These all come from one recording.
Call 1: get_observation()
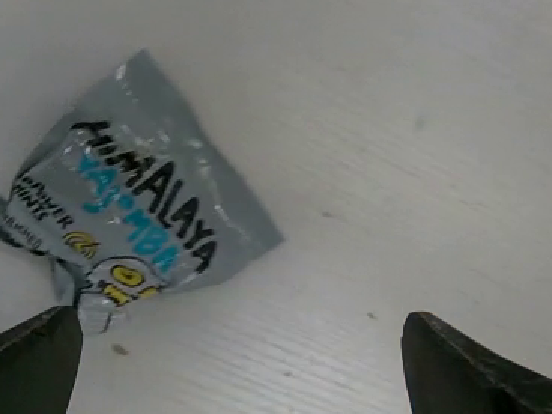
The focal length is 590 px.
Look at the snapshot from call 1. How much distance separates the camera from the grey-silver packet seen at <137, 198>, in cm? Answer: About 22.6 centimetres.
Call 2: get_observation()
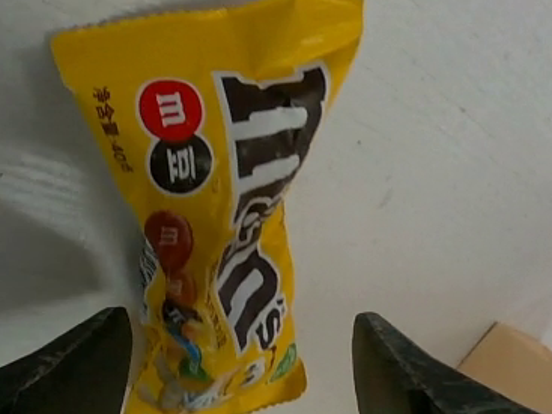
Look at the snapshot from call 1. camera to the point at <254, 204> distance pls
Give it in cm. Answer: About 23.8 centimetres.
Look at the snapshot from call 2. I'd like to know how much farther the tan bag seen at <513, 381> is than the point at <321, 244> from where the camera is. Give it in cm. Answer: About 12.6 centimetres.
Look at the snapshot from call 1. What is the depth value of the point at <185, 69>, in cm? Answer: About 23.0 centimetres.
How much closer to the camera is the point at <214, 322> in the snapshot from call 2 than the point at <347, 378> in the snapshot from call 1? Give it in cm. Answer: 11.1 centimetres.
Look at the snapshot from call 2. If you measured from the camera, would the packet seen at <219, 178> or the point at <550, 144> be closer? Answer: The packet seen at <219, 178>.
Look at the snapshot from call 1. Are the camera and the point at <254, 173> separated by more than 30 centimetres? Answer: No.
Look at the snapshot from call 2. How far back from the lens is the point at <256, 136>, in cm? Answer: About 12.1 centimetres.
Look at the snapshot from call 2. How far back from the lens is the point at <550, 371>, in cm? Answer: About 32.6 centimetres.
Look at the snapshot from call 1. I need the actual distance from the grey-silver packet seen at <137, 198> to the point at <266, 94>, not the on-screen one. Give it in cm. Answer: About 6.4 centimetres.
